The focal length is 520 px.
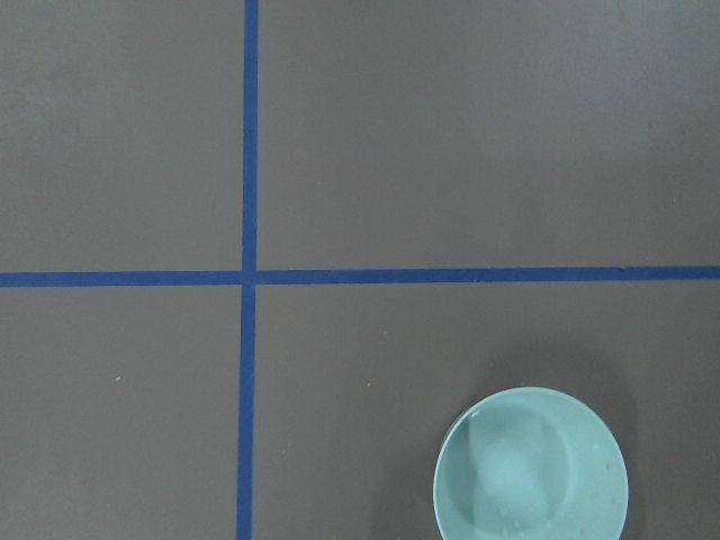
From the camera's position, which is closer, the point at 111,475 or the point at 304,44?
the point at 111,475

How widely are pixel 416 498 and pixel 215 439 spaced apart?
5.35 inches

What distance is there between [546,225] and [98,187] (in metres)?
0.306

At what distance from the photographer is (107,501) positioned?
326 millimetres

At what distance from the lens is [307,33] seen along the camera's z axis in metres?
0.369

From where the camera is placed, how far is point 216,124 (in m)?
0.358

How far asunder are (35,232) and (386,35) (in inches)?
10.79

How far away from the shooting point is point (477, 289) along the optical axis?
0.358 m

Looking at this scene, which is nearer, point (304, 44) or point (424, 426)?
point (424, 426)

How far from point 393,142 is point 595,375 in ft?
0.697

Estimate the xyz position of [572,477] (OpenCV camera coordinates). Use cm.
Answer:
(14.1, 13.7, 34.7)

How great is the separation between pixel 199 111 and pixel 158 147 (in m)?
0.037

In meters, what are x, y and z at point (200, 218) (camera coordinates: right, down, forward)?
(-0.107, -0.036, 0.350)

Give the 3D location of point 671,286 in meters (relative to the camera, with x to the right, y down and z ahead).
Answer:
(0.219, 0.010, 0.367)

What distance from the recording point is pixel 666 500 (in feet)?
1.150

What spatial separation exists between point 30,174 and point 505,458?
36.7 cm

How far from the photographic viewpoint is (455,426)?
0.341 m

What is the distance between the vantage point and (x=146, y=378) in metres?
0.336

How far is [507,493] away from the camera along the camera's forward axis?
1.126ft

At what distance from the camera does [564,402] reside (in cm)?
33.9

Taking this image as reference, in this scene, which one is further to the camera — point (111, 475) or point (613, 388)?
point (613, 388)
